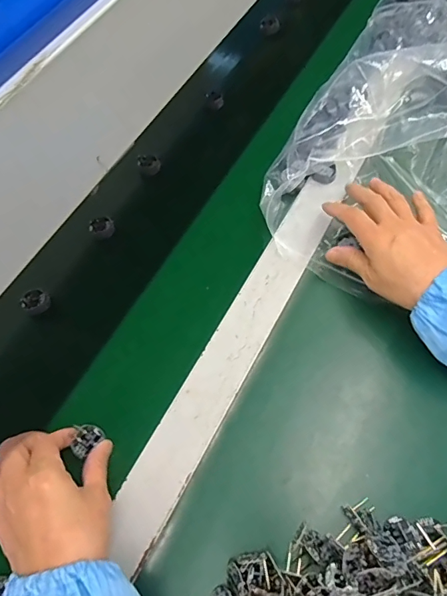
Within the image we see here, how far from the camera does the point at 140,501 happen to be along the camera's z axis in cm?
36.2

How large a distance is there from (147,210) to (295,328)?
39.6cm

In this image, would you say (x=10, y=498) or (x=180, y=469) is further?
(x=180, y=469)

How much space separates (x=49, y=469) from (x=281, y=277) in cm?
27.2

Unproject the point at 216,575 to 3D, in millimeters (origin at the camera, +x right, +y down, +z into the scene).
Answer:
(-5, 215, 340)

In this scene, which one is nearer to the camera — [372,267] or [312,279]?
[372,267]

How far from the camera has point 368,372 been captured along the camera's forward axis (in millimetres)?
397

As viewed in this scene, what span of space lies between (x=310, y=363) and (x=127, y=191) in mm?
439

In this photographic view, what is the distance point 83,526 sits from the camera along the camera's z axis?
30.9cm

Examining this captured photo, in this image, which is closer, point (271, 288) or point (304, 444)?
point (304, 444)

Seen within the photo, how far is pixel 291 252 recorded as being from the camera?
466 millimetres

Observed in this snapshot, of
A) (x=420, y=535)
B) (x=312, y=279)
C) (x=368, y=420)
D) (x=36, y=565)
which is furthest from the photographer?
(x=312, y=279)

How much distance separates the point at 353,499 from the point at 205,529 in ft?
0.402

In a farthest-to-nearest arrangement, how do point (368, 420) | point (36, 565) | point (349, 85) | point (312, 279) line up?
point (349, 85) > point (312, 279) > point (368, 420) > point (36, 565)

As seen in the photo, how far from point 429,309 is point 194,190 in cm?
47.5

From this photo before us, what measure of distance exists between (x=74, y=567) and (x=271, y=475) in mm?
166

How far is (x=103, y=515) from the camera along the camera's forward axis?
32.8cm

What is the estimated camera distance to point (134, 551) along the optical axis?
34.5 cm

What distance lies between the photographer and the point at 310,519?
35.6 centimetres

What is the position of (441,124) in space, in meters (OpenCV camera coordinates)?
(0.258, -0.206, 0.519)

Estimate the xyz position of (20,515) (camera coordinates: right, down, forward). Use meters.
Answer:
(-0.144, 0.155, 0.312)

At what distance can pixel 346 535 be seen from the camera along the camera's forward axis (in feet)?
1.129

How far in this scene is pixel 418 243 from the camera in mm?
383
